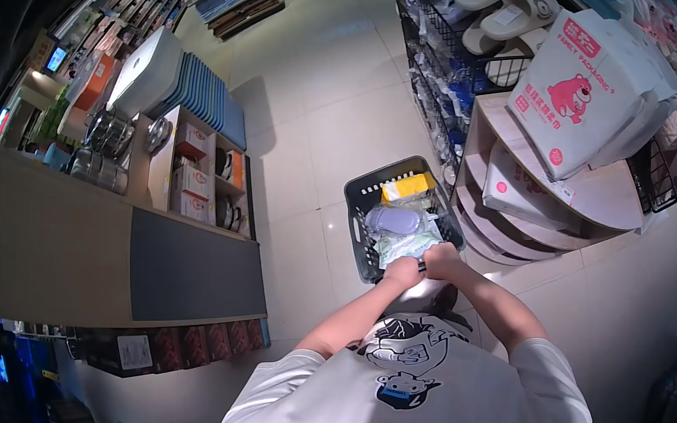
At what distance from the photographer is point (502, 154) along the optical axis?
0.649 m

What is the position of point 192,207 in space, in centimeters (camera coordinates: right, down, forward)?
(-80.3, -3.1, 131.4)

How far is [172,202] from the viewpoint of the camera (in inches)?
48.51

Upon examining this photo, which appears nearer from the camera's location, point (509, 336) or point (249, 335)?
point (509, 336)

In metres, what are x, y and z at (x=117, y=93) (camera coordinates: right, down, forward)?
(-1.437, -0.806, 1.168)

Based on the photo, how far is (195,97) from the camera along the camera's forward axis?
1.462 metres

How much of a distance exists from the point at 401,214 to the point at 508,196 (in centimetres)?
51.1

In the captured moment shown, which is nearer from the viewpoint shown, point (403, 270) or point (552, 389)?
point (552, 389)

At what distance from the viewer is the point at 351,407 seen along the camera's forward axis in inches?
8.83

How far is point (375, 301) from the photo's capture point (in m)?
0.538

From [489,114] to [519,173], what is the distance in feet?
0.751

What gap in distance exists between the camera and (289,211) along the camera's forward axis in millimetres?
1779

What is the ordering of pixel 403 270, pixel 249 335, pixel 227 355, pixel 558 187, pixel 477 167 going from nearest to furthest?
pixel 558 187, pixel 403 270, pixel 477 167, pixel 227 355, pixel 249 335

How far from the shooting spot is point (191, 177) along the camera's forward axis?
4.465ft

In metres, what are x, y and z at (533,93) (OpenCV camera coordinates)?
(0.386, -0.240, 0.385)

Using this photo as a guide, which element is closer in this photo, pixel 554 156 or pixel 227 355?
pixel 554 156

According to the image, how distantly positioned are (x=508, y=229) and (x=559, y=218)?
0.367 m

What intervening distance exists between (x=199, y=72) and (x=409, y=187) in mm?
1678

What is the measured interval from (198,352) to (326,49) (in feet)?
8.179

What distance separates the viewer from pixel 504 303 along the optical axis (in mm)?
389

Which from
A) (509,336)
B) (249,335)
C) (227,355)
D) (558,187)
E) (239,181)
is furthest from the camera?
(239,181)

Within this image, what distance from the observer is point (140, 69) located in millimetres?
1100

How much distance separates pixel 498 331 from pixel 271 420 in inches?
15.69
